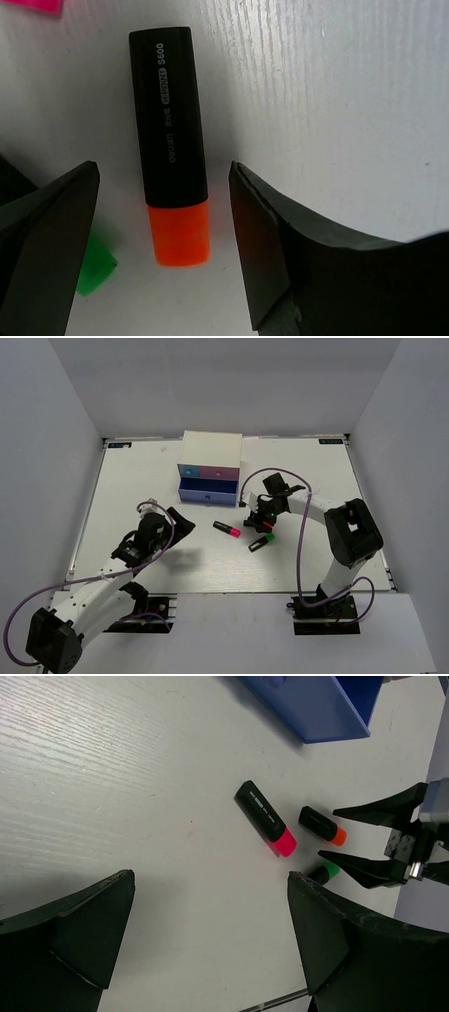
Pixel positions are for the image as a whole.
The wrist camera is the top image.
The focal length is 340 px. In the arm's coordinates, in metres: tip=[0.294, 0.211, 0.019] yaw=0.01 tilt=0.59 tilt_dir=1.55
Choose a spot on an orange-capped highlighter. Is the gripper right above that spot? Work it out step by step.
Orange-capped highlighter: at (170, 140)
Going straight down, the gripper lands at: (163, 170)
Gap right in the picture ≈ 0.003 m
Gap up in the picture ≈ 0.016 m
Picture right, in the arm's axes = (cos(yaw), sin(yaw)) = (cos(0.01), sin(0.01)) = (1.000, 0.010)
Picture up, in the arm's axes = (-sin(yaw), cos(yaw)) = (-0.010, 1.000)
Move = gap right · picture right + gap up · picture up = 0.003 · (1.000, 0.010) + 0.016 · (-0.010, 1.000) = (0.003, 0.016) m
Target = tip + move = (0.294, 0.211) + (0.003, 0.016) = (0.297, 0.227) m
Length of the move = √(0.003² + 0.016²) = 0.016 m
Lined up (within 0.02 m)? 0.016 < 0.02, so yes
